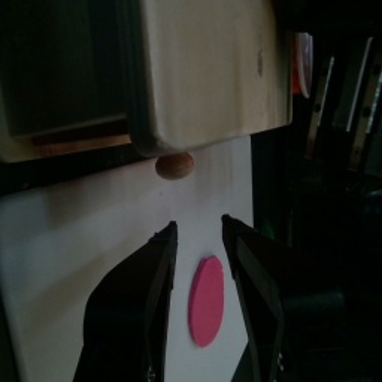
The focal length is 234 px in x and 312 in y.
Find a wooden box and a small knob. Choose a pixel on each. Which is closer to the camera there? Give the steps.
Wooden box: pixel (202, 68), depth ≈ 6.5 cm
Small knob: pixel (173, 164), depth ≈ 14.1 cm
Compare the depths: 6.5 < 14.1
Closer: wooden box
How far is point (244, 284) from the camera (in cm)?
11.7
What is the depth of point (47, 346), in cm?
13.7
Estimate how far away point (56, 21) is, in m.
0.074
